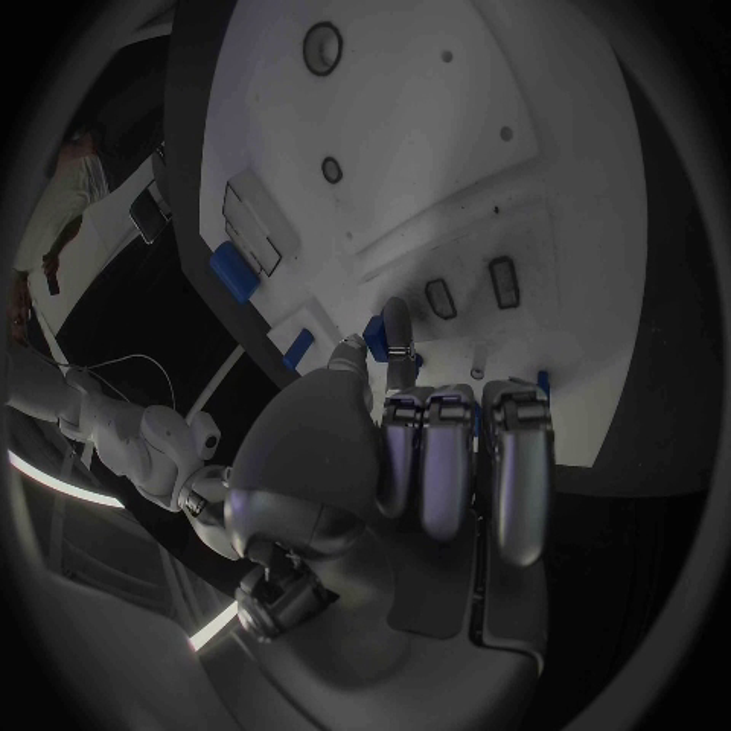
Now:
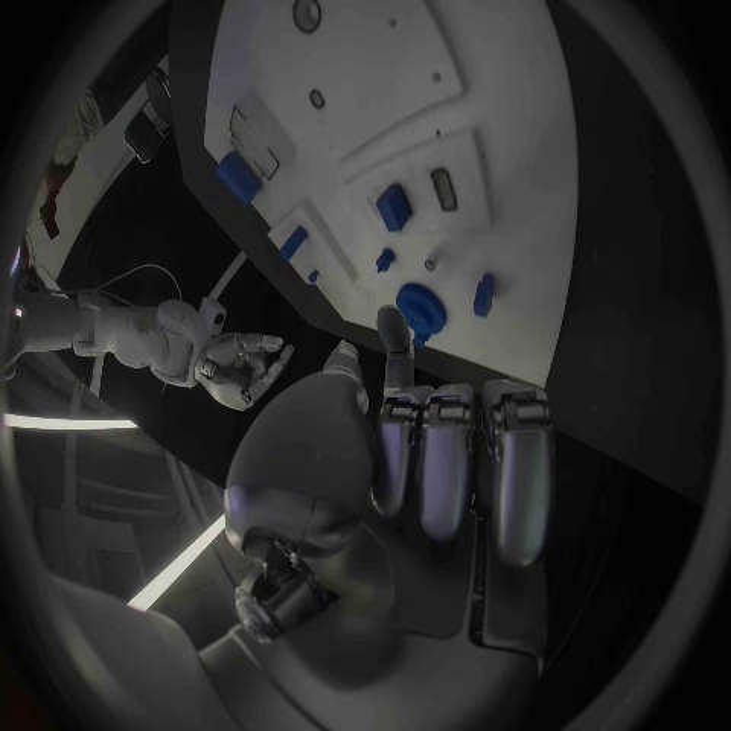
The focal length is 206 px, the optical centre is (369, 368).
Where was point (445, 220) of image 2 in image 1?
[502, 320]
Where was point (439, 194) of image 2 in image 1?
[496, 288]
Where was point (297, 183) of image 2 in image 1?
[302, 280]
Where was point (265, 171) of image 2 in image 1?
[264, 265]
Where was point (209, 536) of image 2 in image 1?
[204, 636]
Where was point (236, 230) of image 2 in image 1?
[235, 326]
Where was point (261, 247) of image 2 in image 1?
[261, 346]
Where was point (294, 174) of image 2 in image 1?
[299, 269]
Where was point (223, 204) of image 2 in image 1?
[220, 298]
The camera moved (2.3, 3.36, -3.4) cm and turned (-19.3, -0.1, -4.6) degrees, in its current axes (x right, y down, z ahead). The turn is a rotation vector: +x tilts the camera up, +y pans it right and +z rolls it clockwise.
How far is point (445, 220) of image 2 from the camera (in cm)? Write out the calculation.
Match in image 1: (502, 320)
Lens distortion: too large to triangulate
Estimated depth ≈ 11.9 cm
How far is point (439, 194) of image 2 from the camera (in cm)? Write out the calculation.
Match in image 1: (496, 288)
Lens distortion: too large to triangulate
Estimated depth ≈ 10.6 cm
